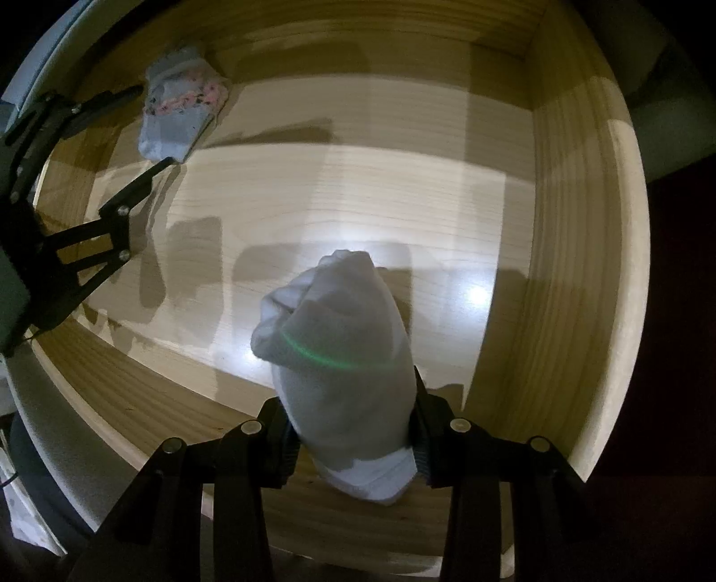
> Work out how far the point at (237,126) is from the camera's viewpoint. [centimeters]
Its depth is about 14.3 centimeters.
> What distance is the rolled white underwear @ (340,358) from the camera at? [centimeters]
The camera is 7.8 centimeters from the rolled white underwear @ (340,358).
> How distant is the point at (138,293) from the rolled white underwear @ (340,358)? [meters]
The distance is about 0.183 meters.
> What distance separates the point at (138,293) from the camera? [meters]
The depth is 0.160 meters.
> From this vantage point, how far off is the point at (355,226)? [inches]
The point at (355,226) sits about 5.3 inches away.
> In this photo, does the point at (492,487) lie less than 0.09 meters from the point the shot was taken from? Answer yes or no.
yes
